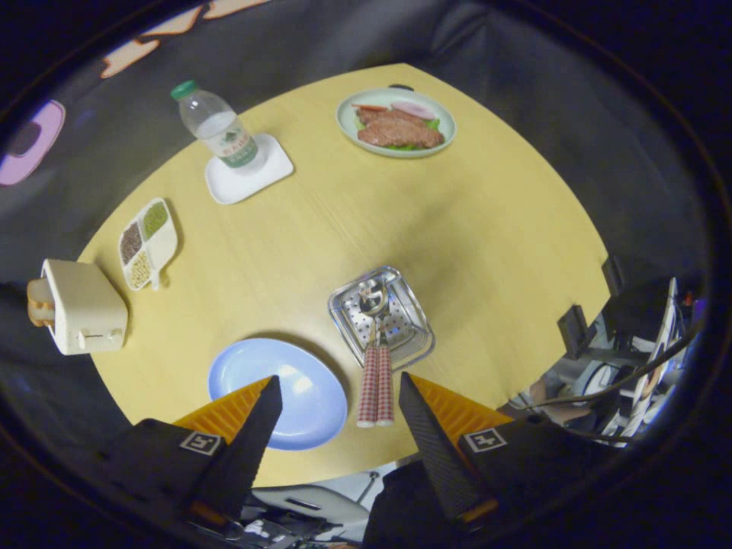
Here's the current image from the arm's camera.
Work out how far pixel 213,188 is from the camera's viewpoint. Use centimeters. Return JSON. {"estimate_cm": 34.1}
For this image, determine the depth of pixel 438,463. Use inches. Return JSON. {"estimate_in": 2.6}
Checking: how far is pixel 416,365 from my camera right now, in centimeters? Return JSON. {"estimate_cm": 31.0}
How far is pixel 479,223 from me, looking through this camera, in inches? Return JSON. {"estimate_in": 13.5}
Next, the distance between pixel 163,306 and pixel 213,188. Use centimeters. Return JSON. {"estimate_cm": 24.3}
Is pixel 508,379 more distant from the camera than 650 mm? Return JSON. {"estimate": false}
